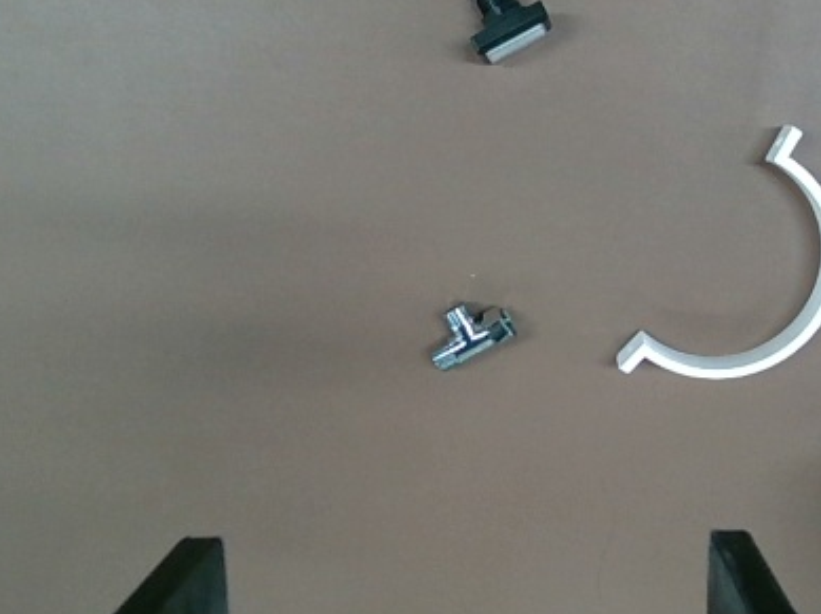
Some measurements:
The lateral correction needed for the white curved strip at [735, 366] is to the right.
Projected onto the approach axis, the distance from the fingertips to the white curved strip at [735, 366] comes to 38 cm.
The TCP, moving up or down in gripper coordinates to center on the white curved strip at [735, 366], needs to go 5 cm down.
